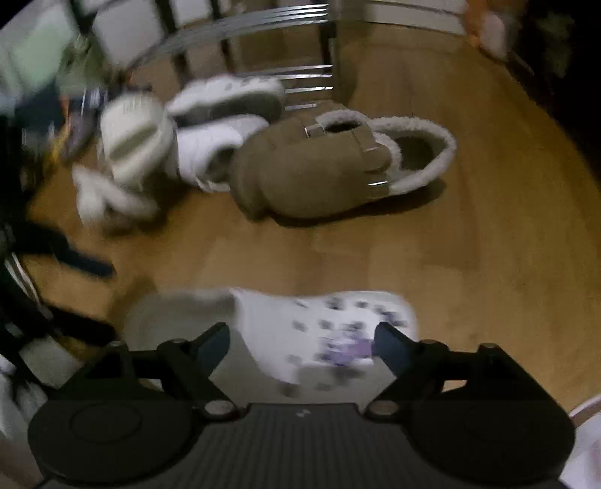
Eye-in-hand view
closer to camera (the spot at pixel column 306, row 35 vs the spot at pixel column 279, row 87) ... spot at pixel column 279, row 87
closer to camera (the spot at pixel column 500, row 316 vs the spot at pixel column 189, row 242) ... spot at pixel column 500, row 316
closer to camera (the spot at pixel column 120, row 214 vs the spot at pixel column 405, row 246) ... spot at pixel column 405, row 246
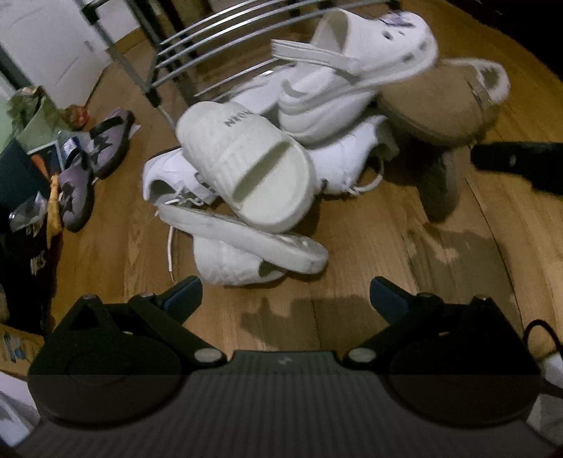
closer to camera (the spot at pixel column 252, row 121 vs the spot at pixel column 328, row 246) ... spot at pixel column 252, row 121
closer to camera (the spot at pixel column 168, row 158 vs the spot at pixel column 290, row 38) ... spot at pixel column 168, row 158
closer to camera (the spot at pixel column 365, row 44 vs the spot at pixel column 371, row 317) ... spot at pixel column 365, row 44
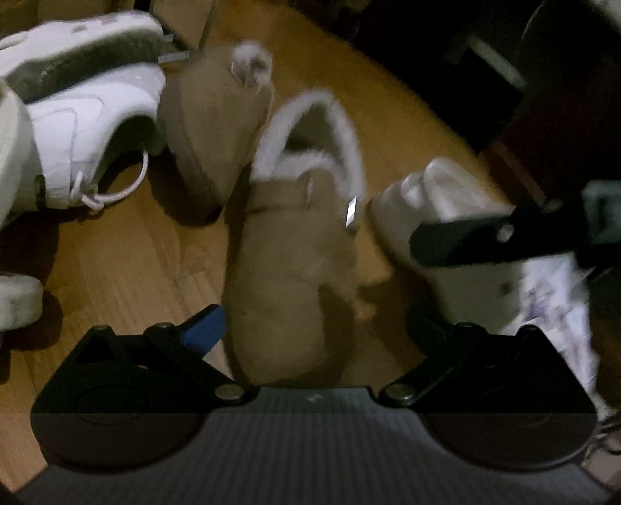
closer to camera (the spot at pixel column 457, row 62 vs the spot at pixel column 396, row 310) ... spot at pixel column 396, row 310
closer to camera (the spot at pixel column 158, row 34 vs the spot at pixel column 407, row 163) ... spot at pixel column 158, row 34
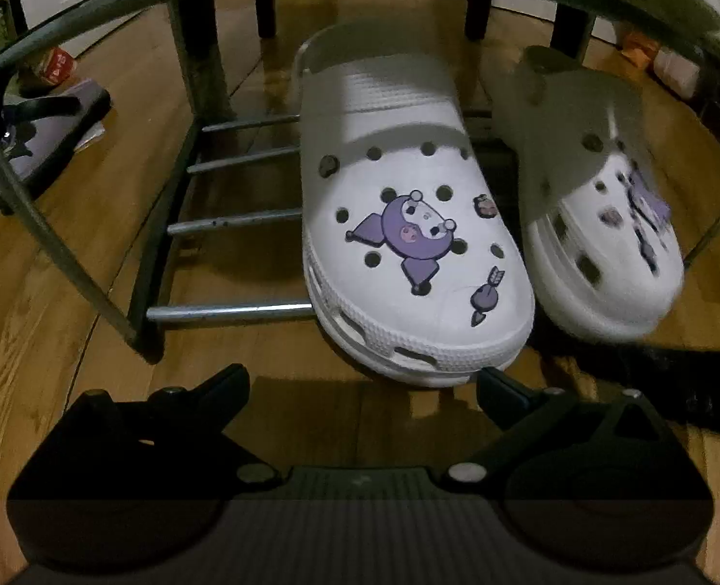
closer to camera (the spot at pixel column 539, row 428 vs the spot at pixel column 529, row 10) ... spot at pixel column 539, row 428
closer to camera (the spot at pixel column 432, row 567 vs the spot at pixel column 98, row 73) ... spot at pixel column 432, row 567
